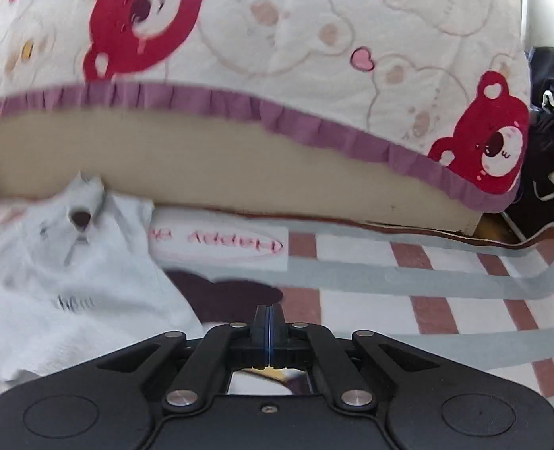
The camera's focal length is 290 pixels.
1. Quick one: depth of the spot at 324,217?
0.511 m
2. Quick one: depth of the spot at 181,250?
0.413 m
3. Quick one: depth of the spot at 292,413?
0.051 m
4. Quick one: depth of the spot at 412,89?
0.375 m
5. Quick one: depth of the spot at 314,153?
0.459 m
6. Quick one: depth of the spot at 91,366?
0.058 m
